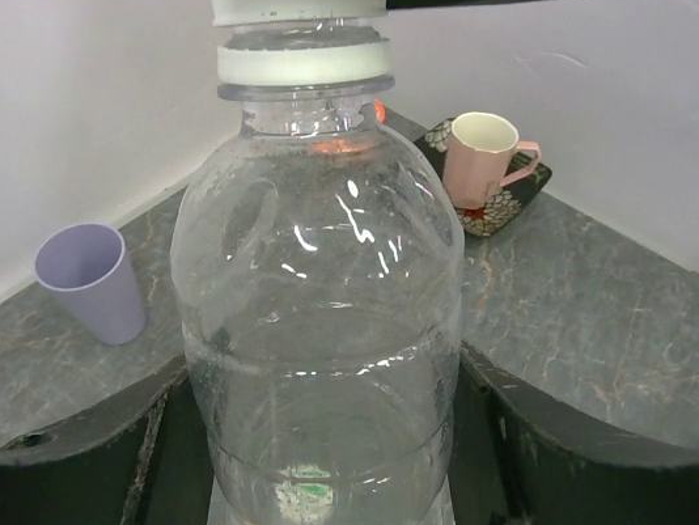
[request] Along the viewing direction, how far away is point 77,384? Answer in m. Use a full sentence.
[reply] The estimated depth of point 77,384 from the camera is 0.546 m.
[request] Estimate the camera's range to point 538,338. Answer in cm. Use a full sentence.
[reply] In this image, the depth of point 538,338 is roughly 60.3 cm.
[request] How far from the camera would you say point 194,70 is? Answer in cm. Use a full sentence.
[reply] The depth of point 194,70 is 69.6 cm.
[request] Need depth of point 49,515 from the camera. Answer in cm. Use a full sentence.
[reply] Point 49,515 is at a depth of 5.3 cm.
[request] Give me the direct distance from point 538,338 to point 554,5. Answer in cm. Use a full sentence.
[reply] Taking depth into account, point 538,338 and point 554,5 are 41.9 cm apart.
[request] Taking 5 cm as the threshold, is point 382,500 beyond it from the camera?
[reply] Yes.
